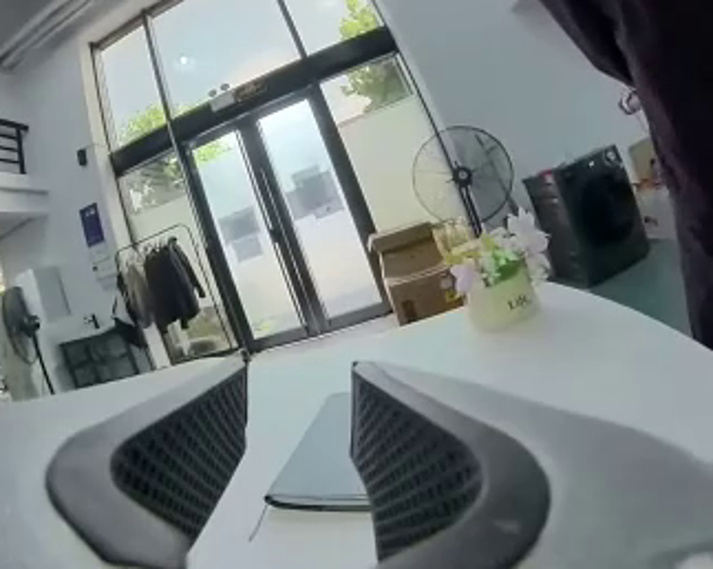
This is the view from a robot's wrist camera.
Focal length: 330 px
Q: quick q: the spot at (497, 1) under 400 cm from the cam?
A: Yes
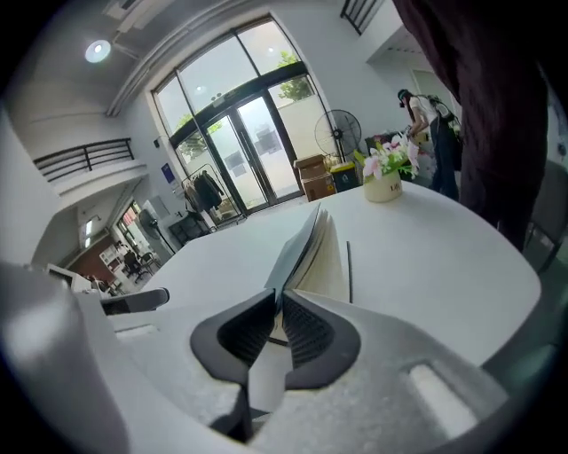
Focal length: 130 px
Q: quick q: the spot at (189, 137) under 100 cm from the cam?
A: No
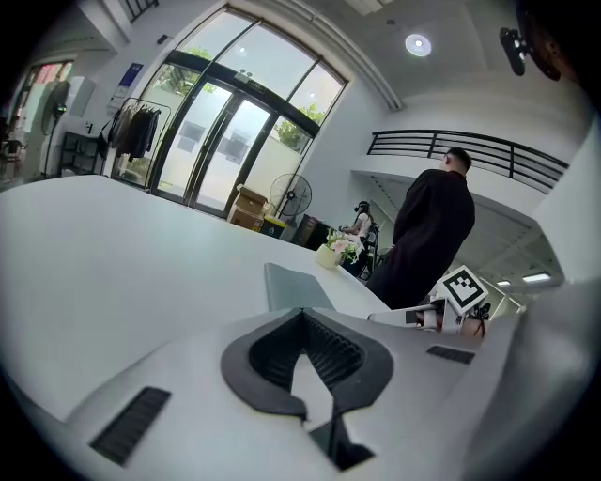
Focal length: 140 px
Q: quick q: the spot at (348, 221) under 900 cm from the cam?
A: Yes
